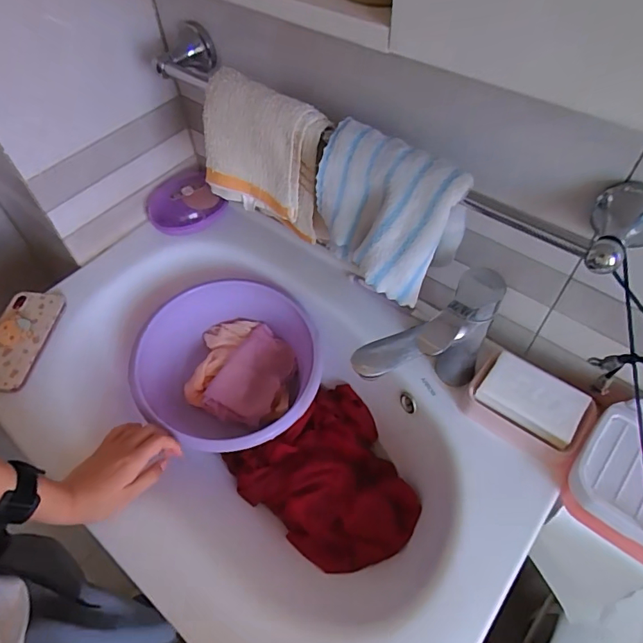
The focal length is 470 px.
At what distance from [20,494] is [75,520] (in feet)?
0.232

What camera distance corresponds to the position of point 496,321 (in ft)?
1.925

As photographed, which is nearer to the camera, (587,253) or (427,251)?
(587,253)

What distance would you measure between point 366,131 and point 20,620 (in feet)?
1.715

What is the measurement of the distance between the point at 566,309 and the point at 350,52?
35.4 centimetres

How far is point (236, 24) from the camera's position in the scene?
0.565m

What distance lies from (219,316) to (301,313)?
0.136 m

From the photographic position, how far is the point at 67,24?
0.492m

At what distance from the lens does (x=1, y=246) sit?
865 mm

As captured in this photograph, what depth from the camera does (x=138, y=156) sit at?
71.1cm

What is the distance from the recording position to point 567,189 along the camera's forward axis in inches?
16.92

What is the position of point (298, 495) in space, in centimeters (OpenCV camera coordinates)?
(-2.9, 21.7, 58.8)

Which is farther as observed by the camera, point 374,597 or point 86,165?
point 86,165

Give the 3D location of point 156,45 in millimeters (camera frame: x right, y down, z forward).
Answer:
(-226, -379, 650)

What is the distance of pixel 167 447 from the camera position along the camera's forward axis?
54.9 cm

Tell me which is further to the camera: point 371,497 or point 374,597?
point 371,497

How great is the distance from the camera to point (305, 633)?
456 mm

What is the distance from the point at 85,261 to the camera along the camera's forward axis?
72.7 cm

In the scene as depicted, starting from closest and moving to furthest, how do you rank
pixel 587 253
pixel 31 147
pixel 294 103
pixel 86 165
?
pixel 587 253, pixel 294 103, pixel 31 147, pixel 86 165

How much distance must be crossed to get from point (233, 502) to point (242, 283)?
0.999ft

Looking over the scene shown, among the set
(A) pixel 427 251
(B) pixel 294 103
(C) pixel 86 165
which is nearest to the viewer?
(A) pixel 427 251

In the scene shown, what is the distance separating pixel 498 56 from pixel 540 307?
264mm

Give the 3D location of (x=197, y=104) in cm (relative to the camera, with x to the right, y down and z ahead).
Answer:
(-18.6, -32.5, 71.0)
